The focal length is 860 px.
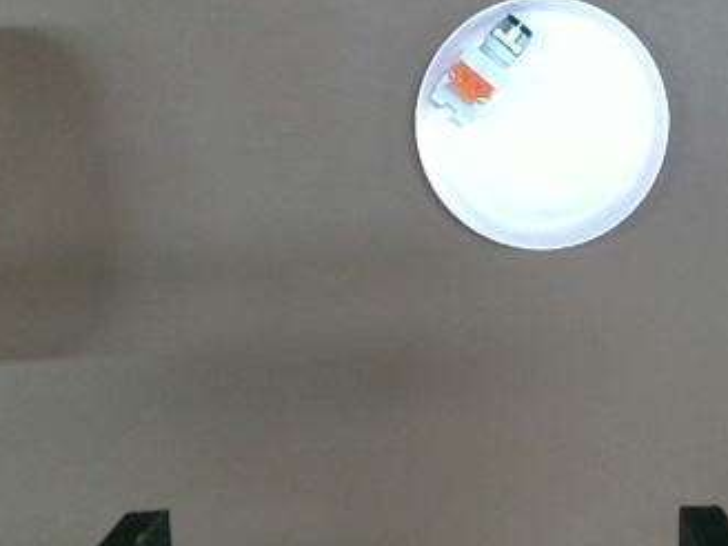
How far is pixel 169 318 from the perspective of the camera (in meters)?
0.697

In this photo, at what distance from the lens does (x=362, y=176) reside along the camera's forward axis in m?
0.652

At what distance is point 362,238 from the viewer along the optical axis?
26.01 inches

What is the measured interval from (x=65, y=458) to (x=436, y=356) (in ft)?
1.014

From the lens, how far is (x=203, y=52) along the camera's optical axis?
65.5 cm

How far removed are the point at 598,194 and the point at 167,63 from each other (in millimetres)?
337

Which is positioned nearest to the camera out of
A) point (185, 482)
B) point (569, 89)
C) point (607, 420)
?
point (569, 89)

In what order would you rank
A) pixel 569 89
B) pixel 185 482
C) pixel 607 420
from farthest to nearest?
pixel 185 482 → pixel 607 420 → pixel 569 89

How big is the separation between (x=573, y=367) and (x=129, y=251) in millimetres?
353

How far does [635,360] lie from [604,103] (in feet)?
0.648

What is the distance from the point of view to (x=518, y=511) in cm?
67.9

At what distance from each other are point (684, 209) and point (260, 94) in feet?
1.081

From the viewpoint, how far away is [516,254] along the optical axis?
0.643 meters

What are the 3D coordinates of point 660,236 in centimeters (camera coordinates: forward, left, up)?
(62.2, -22.2, 2.7)

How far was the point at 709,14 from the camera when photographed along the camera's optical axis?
23.15 inches

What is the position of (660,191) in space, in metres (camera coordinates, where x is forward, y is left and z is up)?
(0.617, -0.221, 0.060)

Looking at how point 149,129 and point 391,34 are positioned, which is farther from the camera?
point 149,129

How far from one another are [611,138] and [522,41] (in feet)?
0.319

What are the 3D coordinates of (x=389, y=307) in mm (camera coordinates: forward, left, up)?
(666, -21, -26)

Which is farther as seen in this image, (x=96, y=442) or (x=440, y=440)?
(x=96, y=442)

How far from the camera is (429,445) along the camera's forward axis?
681 millimetres

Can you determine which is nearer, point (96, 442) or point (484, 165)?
point (484, 165)

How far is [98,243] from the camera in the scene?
0.695 metres
